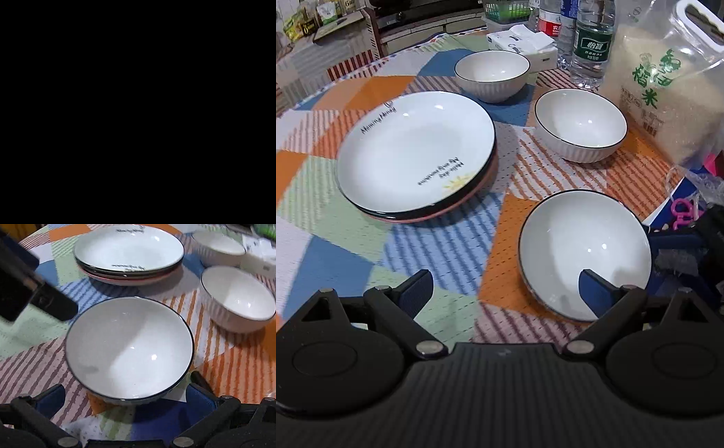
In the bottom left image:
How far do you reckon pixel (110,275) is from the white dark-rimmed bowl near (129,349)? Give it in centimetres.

11.6 cm.

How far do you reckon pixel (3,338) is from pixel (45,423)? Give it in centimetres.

24.8 cm.

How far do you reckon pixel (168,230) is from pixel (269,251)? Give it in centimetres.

30.0 cm.

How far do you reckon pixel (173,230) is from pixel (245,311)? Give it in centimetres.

37.8 cm.

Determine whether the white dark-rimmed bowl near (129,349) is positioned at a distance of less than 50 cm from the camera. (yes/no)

Yes.

